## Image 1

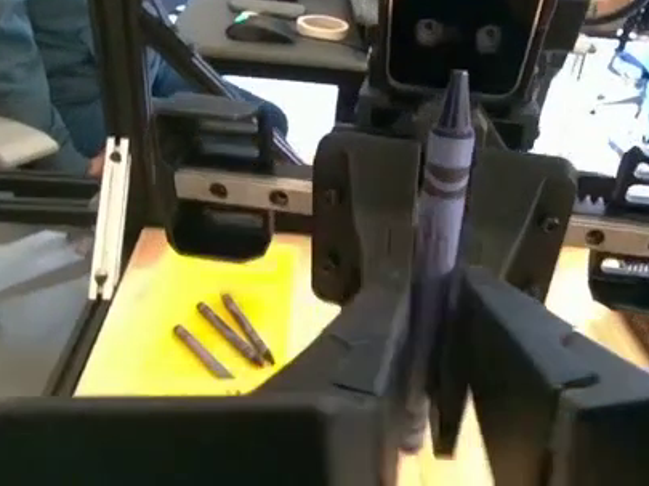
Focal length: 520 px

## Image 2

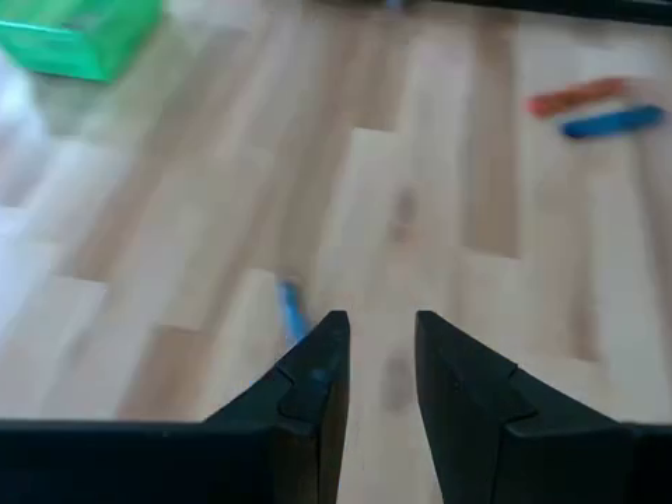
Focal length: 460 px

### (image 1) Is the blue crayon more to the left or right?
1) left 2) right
2

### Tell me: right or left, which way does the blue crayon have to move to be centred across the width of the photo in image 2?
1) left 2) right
1

